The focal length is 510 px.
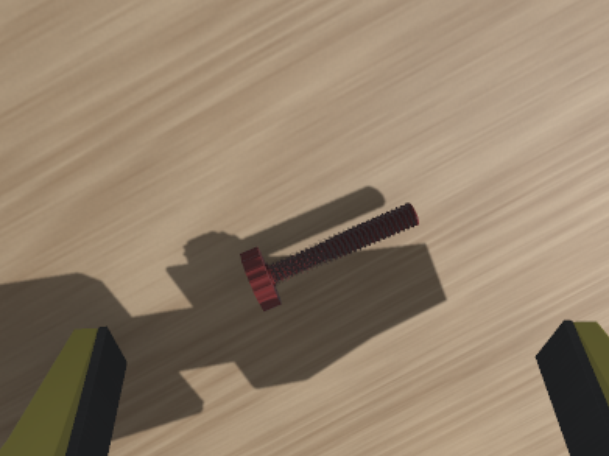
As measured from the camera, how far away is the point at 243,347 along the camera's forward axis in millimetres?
131

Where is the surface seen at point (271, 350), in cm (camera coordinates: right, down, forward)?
(-0.9, 3.2, 13.4)

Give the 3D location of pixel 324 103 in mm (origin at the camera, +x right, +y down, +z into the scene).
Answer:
(4, -27, 110)

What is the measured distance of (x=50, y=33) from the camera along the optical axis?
0.305 ft

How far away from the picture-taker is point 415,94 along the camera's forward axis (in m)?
0.113

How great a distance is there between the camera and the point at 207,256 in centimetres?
11.8

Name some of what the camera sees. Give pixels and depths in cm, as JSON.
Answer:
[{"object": "bolt", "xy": [329, 248], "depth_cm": 11.5}]

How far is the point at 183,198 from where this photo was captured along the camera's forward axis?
111 mm

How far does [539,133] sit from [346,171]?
0.048 metres

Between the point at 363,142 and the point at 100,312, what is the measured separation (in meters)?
0.073

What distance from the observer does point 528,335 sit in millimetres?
152

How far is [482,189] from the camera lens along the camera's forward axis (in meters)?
0.127

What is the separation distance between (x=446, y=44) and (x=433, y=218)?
0.134 ft

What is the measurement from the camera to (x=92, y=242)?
11.1 centimetres
